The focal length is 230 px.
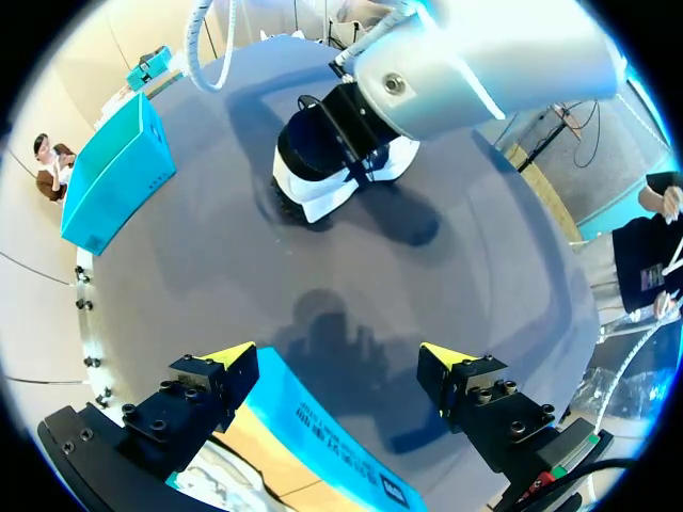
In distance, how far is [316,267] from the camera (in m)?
0.316

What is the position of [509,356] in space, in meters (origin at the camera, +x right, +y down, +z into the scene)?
(0.292, 0.165, 0.281)

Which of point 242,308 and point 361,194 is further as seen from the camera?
point 361,194

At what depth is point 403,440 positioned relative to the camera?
0.245 metres

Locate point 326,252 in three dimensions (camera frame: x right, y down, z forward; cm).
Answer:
(-2.0, -1.2, 32.3)

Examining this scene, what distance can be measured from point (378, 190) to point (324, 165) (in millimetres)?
196

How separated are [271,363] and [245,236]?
0.192 metres

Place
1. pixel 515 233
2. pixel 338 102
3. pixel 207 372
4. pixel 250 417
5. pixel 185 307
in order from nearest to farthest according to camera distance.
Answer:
pixel 207 372
pixel 338 102
pixel 250 417
pixel 185 307
pixel 515 233

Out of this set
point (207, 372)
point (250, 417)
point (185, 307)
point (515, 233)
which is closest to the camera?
point (207, 372)

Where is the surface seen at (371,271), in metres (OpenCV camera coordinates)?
(0.045, 0.015, 0.317)

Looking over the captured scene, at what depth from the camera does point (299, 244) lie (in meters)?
0.325

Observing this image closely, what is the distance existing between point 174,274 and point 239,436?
0.280 m

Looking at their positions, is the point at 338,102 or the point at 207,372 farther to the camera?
the point at 338,102

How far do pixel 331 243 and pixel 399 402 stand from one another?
0.826 feet

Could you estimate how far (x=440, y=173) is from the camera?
0.374 meters

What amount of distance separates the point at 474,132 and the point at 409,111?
47.3cm

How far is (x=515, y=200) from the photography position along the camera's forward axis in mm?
370

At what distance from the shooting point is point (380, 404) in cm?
26.3

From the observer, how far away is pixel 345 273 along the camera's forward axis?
0.315 meters

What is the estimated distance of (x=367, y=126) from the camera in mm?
163

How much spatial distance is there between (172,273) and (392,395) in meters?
0.394

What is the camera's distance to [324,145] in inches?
7.05

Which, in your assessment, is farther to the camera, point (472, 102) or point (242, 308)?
point (242, 308)
